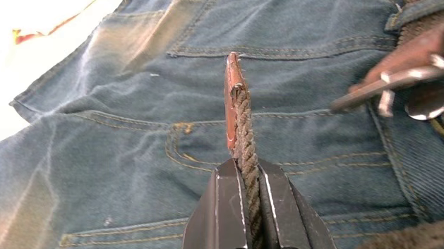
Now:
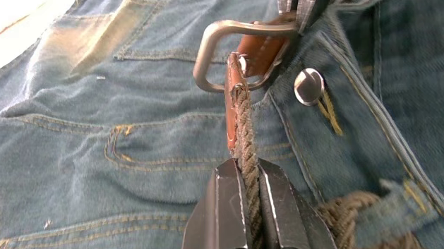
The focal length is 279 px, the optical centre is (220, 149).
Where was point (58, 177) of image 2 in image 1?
[117, 174]
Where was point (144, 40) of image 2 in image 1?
[197, 37]
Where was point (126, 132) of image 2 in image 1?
[187, 131]
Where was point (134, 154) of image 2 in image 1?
[197, 153]
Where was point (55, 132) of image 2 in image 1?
[112, 129]
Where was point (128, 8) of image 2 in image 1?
[179, 5]
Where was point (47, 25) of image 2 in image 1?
[97, 23]
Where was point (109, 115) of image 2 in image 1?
[166, 112]
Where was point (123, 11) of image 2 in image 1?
[175, 8]
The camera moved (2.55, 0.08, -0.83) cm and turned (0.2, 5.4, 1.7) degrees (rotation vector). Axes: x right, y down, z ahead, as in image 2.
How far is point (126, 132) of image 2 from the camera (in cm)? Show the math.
Match in image 1: (187, 131)
Lens distortion: small
Without the rotation = (187, 131) rotated by (-0.2, -5.4, -1.7) degrees = (159, 133)
Parallax in x = 159 - 126 = 33 px
Pixels from centre = 159 - 220 = -61 px
Depth = (focal length * move right - pixels from centre * move ahead) / parallax = (279 * 2.55 - (-61) * (-0.83)) / 33 = (711.45 - 50.63) / 33 = 660.82 / 33 = 20.0 cm
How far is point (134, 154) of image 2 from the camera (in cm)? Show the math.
Match in image 1: (197, 153)
Lens distortion: small
Without the rotation = (197, 153) rotated by (-0.2, -5.4, -1.7) degrees = (170, 155)
Parallax in x = 170 - 134 = 36 px
Pixels from centre = 170 - 220 = -50 px
Depth = (focal length * move right - pixels from centre * move ahead) / parallax = (279 * 2.55 - (-50) * (-0.83)) / 36 = (711.45 - 41.5) / 36 = 669.95 / 36 = 18.6 cm
